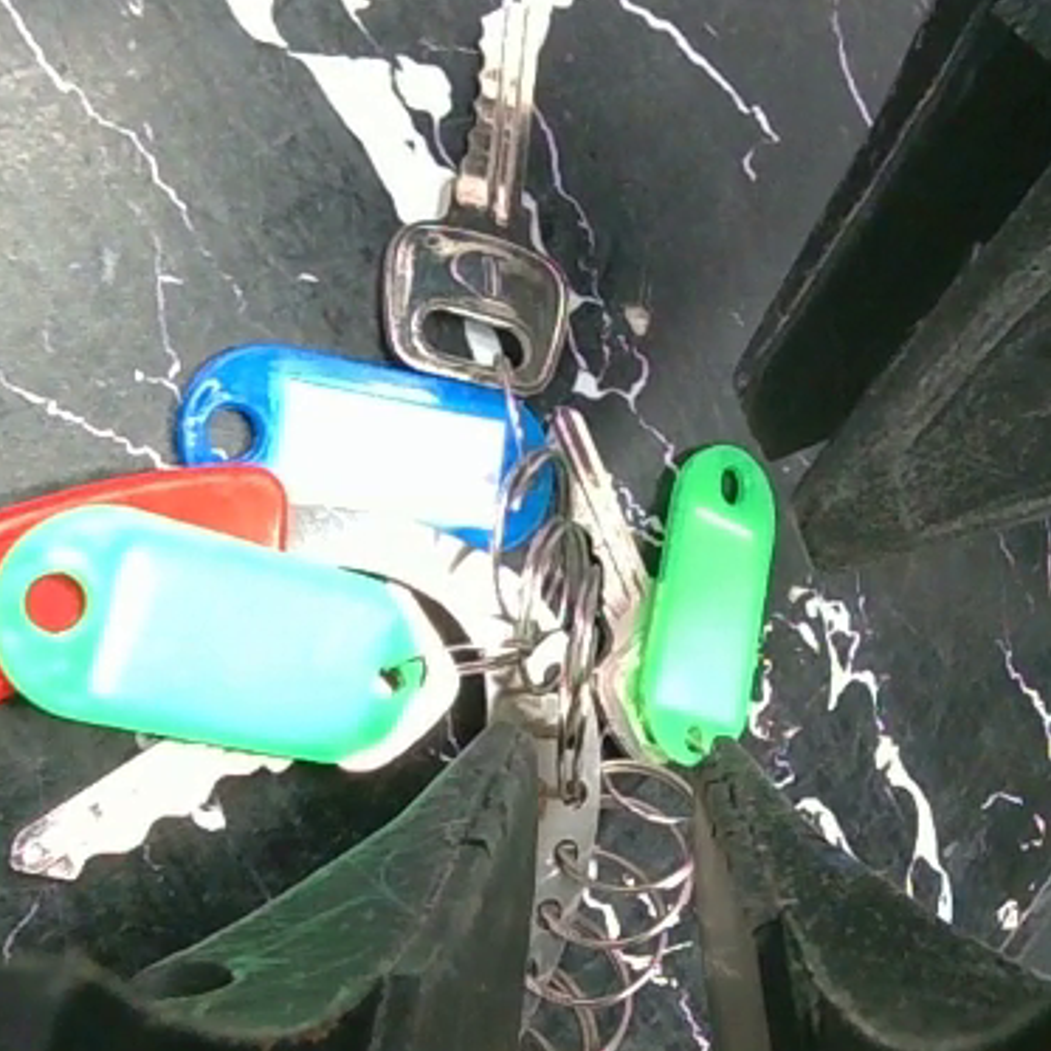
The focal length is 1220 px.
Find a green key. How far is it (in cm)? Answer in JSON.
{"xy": [705, 624], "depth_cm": 18.2}
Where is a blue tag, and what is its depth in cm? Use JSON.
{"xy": [381, 440], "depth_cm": 14.9}
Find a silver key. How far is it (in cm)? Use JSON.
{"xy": [471, 274], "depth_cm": 15.7}
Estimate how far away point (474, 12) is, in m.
0.160
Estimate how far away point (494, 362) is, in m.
0.159
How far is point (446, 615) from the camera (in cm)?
15.7
